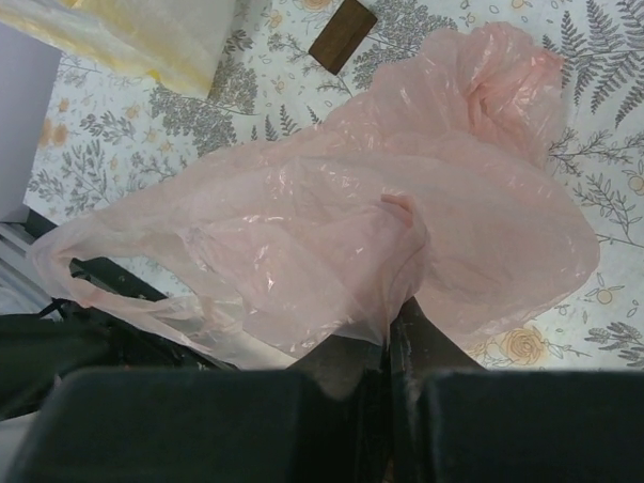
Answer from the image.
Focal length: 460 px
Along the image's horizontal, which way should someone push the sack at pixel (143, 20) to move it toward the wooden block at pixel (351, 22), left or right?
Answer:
right
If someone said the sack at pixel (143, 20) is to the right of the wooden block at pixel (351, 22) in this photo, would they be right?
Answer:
no
